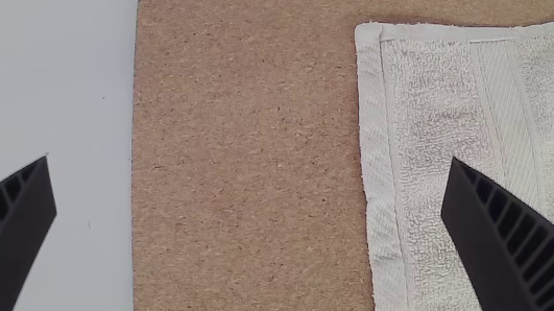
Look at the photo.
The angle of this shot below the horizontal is 70°.
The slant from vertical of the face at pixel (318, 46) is 89°.
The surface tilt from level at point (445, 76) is 2°.
